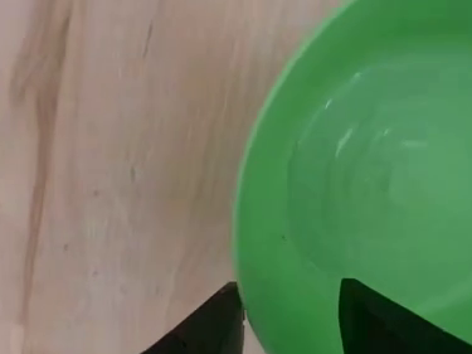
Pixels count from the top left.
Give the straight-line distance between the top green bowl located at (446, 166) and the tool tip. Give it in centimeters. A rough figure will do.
That's about 6 cm.
